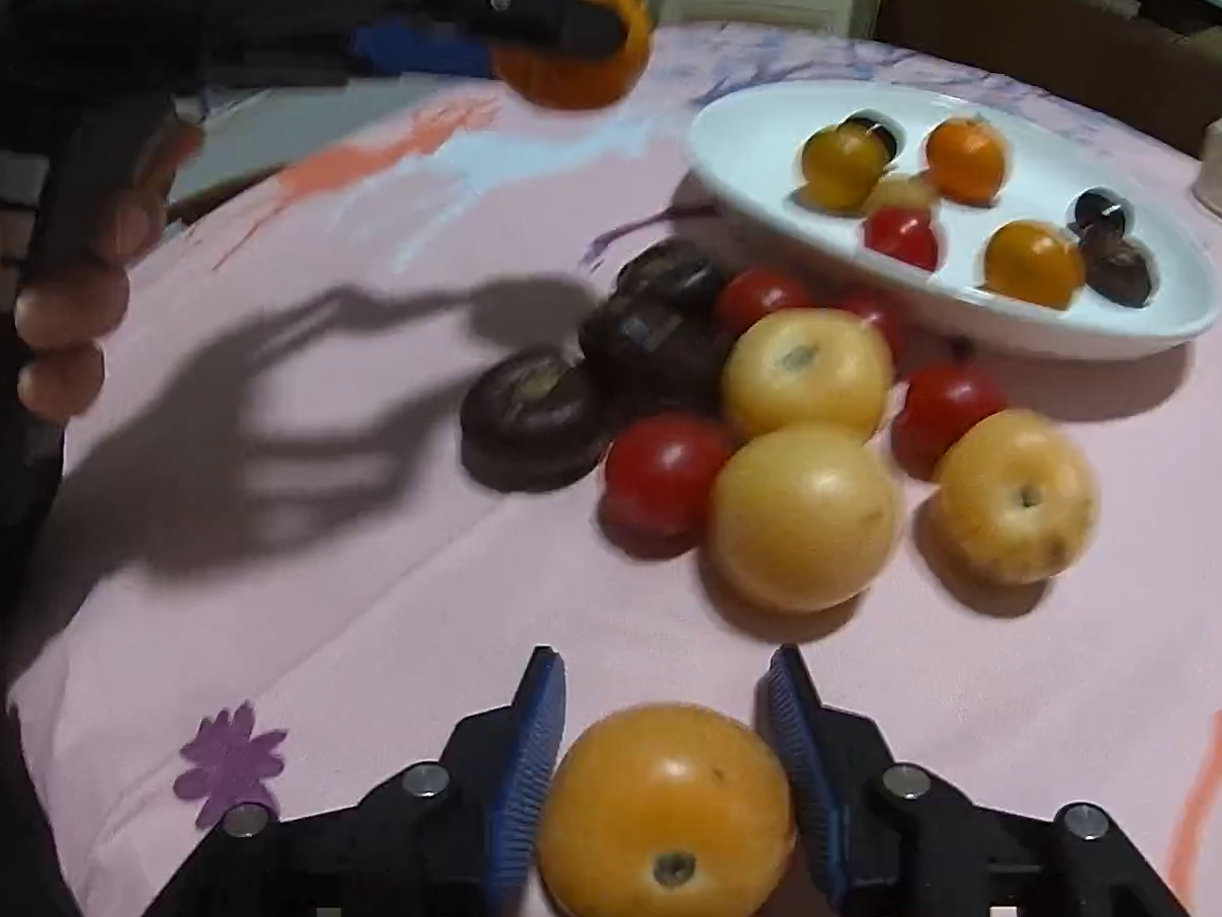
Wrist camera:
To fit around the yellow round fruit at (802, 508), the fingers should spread 39 mm.
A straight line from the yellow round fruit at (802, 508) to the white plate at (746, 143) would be 237 mm long.
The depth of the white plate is 270 mm.
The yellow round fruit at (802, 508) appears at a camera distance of 118 mm.
